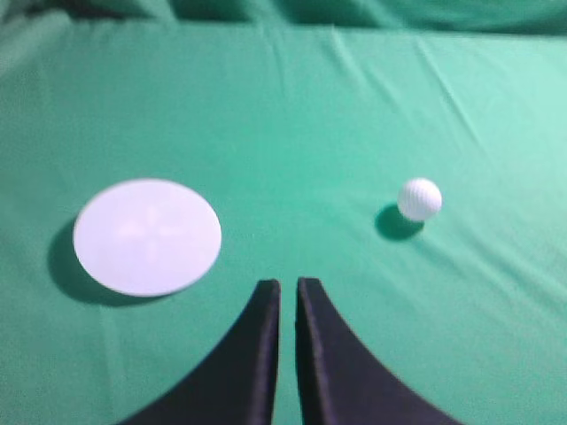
### How far does the ball located at (420, 199) sit to either side of the jaws? No need to be exact. Reply in plain English.
Probably 12 cm to the right.

### lateral offset of the white round plate located at (146, 235) from the gripper fingers? No need to be exact. Reply in plain English.
12 cm to the left.

### The ball located at (420, 199): still ahead of the fingertips after they advance 42 cm in the direction they face? Reply YES or NO.
NO

### Would the gripper still be short of the white round plate located at (146, 235) after advancing 47 cm in the direction it points? Reply YES or NO.
NO

